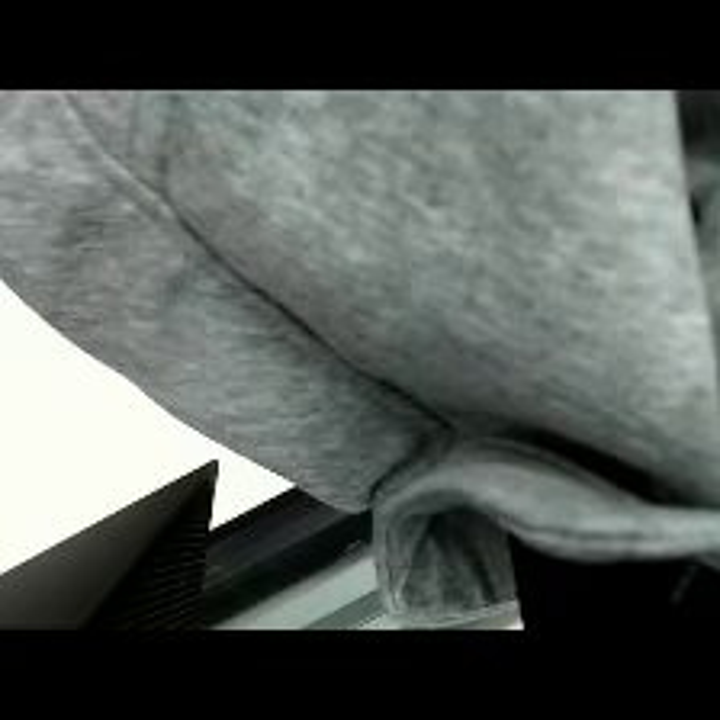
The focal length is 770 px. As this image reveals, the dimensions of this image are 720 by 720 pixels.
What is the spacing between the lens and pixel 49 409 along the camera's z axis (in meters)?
0.198

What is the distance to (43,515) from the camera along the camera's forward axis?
0.207m

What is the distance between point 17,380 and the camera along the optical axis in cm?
19.3

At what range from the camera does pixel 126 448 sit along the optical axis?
20.3cm

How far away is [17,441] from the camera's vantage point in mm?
200

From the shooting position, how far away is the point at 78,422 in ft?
0.655
